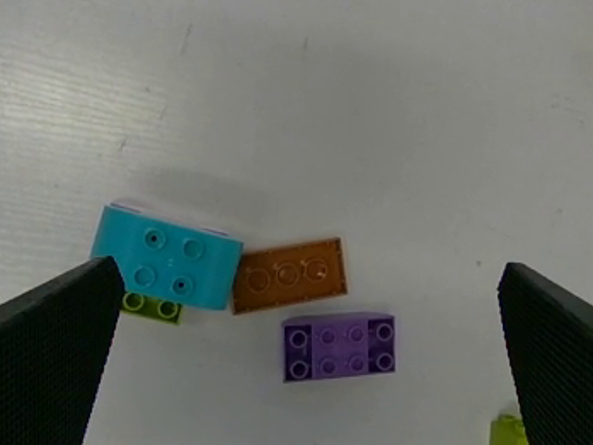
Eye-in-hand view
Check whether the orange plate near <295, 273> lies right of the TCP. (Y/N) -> N
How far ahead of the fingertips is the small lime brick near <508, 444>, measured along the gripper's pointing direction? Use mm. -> 52 mm or so.
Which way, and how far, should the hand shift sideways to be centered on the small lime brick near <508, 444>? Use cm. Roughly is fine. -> About 11 cm right.
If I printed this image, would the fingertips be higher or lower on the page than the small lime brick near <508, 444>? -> The fingertips are higher in the image.
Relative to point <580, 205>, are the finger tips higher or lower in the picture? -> The finger tips are lower in the picture.
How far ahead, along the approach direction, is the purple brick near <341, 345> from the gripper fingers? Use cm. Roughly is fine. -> Close to 8 cm.
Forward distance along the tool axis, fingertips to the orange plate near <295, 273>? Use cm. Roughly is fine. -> The orange plate near <295, 273> is 12 cm ahead.
